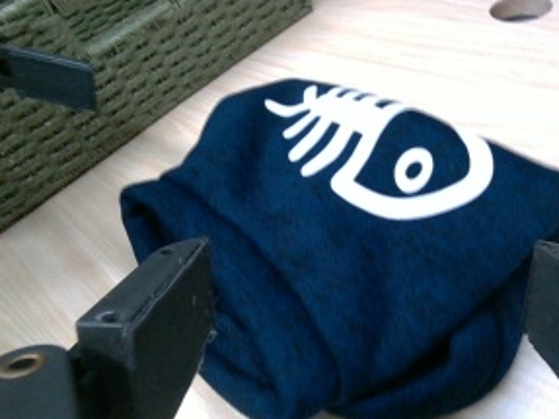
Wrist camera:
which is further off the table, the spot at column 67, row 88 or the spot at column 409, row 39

The spot at column 67, row 88 is higher.

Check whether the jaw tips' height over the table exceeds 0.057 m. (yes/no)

yes

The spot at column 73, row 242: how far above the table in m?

Its height is 0.000 m.

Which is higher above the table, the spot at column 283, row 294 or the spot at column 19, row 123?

The spot at column 19, row 123 is higher.

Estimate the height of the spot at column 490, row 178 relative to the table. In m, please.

It's 0.054 m up.

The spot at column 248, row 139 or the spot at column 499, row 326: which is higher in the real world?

It's the spot at column 248, row 139.

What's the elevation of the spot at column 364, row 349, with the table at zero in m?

It's 0.034 m up.

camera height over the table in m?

It's 0.186 m up.

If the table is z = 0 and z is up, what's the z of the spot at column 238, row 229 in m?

It's 0.041 m up.

